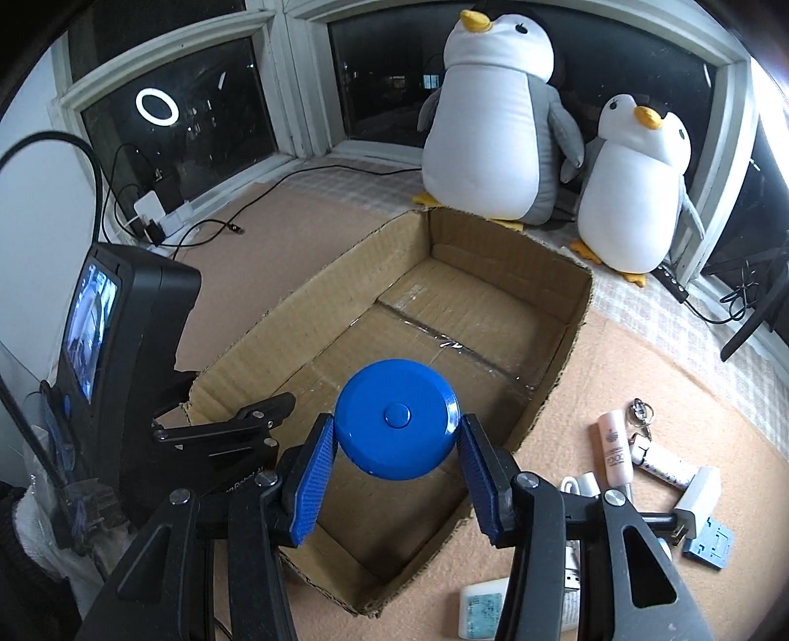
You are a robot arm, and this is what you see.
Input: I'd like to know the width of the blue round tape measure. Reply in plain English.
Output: 1.8 inches
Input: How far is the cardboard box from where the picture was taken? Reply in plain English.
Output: Around 10.6 inches.
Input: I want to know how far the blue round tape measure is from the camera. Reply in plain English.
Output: The depth is 4.3 inches.
